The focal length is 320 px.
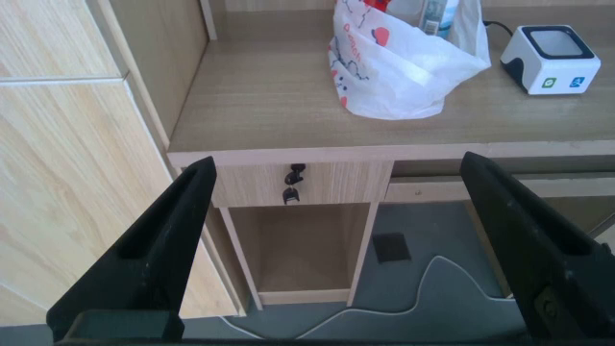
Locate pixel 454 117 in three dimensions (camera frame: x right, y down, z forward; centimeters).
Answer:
(21.8, -9.8, 46.4)

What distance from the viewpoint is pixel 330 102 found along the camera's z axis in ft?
1.590

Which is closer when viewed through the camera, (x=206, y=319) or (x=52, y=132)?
(x=52, y=132)

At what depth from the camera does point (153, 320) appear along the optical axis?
6.5 cm

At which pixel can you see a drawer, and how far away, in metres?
(300, 186), 0.491 metres

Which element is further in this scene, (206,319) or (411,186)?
(206,319)

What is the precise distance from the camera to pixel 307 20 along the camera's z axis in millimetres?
659

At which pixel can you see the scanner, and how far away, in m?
(550,60), 0.463 m

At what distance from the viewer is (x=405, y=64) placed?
1.295ft

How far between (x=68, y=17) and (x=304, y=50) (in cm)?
37.9

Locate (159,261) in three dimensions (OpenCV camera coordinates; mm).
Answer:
(-38, 20, 82)

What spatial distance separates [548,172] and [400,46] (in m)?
0.358

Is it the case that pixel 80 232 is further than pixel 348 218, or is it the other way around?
pixel 348 218

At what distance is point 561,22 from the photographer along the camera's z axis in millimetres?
677

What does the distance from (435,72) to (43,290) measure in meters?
0.894

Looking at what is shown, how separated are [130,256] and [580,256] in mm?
115

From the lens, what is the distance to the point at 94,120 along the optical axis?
37.1cm

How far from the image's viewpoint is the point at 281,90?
0.504 meters

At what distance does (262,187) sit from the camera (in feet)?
1.620

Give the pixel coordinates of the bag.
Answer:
(399,67)
